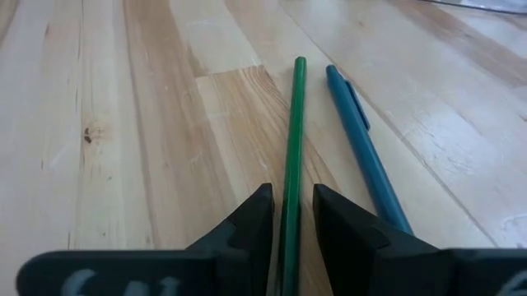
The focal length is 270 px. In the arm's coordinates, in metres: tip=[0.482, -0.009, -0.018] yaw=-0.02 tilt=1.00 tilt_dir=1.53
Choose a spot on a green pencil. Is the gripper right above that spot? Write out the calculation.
Green pencil: pixel (294, 140)
Going straight down, the gripper lands at: (290, 197)
Offset right in the picture ≈ 0.000 m
Offset up in the picture ≈ 0.013 m
Picture right, in the arm's axes = (cos(yaw), sin(yaw)) = (cos(-0.02), sin(-0.02)) = (1.000, -0.020)
Picture up, in the arm's axes = (-sin(yaw), cos(yaw)) = (0.020, 1.000)
Move = offset right · picture right + offset up · picture up = 0.000 · (1.000, -0.020) + 0.013 · (0.020, 1.000) = (0.000, 0.013) m
Target = tip + move = (0.482, -0.009) + (0.000, 0.013) = (0.482, 0.004) m
Length of the move = √(0.000² + 0.013²) = 0.013 m
Lined up (within 0.02 m)? 0.013 < 0.02, so yes
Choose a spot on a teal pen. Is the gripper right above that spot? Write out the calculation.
Teal pen: pixel (360, 140)
Going straight down, the gripper lands at: (290, 197)
Offset right in the picture ≈ 0.025 m
Offset up in the picture ≈ 0.012 m
Picture right, in the arm's axes = (cos(yaw), sin(yaw)) = (cos(-0.02), sin(-0.02)) = (1.000, -0.020)
Picture up, in the arm's axes = (-sin(yaw), cos(yaw)) = (0.020, 1.000)
Move = offset right · picture right + offset up · picture up = 0.025 · (1.000, -0.020) + 0.012 · (0.020, 1.000) = (0.025, 0.011) m
Target = tip + move = (0.482, -0.009) + (0.025, 0.011) = (0.507, 0.002) m
Length of the move = √(0.025² + 0.011²) = 0.027 m
Lined up (within 0.02 m)? 0.027 ≥ 0.02, so no
